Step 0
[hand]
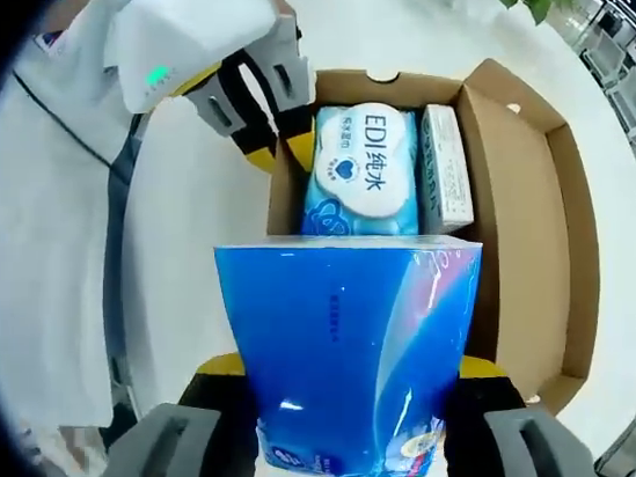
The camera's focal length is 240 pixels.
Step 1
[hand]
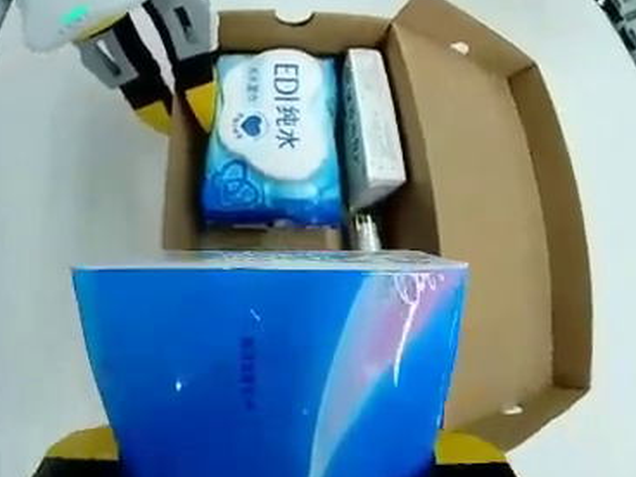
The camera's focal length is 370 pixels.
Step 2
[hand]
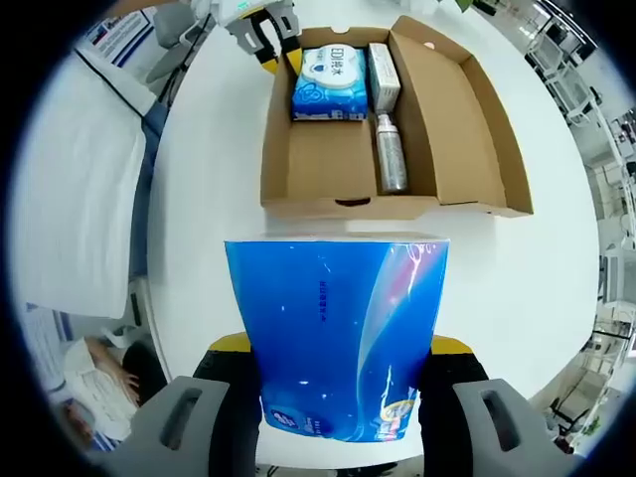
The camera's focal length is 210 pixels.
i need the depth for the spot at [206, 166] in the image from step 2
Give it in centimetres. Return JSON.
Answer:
{"answer_cm": 26.4}
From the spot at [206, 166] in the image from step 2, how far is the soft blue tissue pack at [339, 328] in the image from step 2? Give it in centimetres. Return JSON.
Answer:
{"answer_cm": 31.1}
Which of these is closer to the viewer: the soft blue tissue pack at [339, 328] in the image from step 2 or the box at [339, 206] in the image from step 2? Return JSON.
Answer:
{"answer": "soft blue tissue pack"}
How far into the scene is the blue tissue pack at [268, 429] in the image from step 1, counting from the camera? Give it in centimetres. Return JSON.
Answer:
{"answer_cm": 6.9}
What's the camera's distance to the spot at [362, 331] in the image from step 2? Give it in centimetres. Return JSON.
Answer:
{"answer_cm": 7.2}
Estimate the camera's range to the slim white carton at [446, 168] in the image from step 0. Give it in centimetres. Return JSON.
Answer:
{"answer_cm": 17.1}
